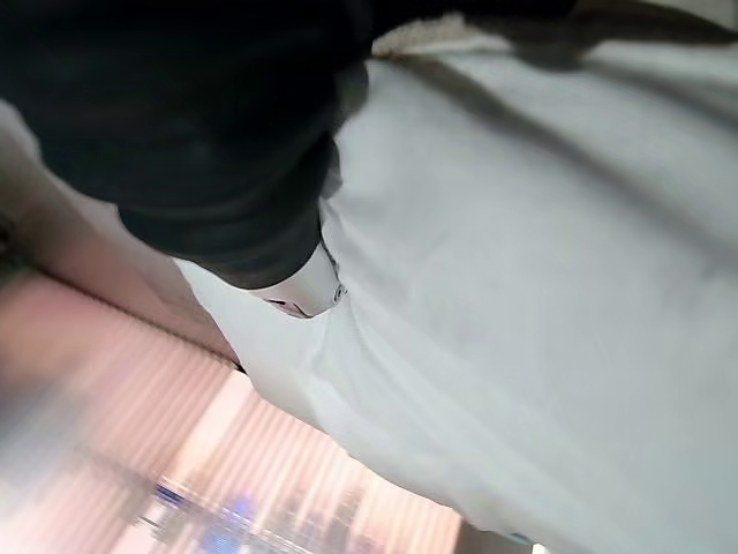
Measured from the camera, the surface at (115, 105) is 102 mm away.
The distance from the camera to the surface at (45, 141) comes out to 116 mm.
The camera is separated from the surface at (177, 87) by 101 mm.
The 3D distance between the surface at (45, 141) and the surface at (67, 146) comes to 7 mm.
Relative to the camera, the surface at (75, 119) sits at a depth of 105 mm.
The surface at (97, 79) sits 97 mm from the camera.
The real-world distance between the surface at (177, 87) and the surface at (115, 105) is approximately 18 mm.
